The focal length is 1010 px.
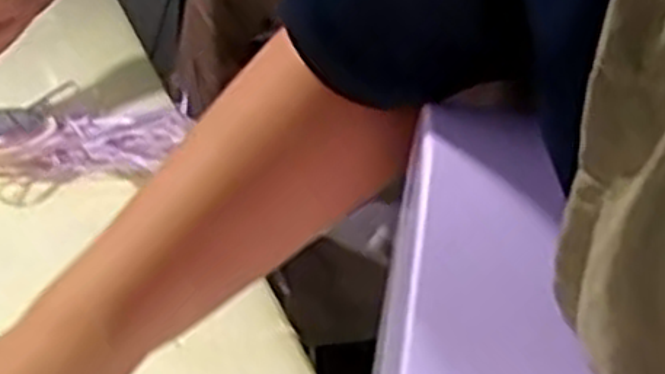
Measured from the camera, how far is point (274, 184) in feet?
1.25

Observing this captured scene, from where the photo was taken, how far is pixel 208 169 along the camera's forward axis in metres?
0.38

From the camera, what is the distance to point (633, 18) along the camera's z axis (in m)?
0.19

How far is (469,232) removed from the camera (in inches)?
11.22

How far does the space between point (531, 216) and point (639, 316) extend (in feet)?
0.28

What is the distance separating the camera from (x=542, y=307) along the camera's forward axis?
27.6 centimetres

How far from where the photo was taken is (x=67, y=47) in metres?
1.07

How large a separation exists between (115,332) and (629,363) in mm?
185

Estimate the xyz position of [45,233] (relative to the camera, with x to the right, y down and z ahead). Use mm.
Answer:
(-186, 30, 640)

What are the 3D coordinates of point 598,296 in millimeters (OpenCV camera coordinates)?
(55, 23, 214)

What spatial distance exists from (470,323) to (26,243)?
1.394 feet

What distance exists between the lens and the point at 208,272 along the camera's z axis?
37.0 centimetres

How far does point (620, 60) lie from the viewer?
0.641 feet

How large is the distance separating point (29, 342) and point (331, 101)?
0.467ft

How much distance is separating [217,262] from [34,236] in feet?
1.00

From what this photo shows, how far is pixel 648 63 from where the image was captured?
7.59 inches

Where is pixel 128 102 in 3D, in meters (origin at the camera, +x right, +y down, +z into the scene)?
(-0.177, -0.073, 0.866)

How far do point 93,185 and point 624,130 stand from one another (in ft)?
1.82
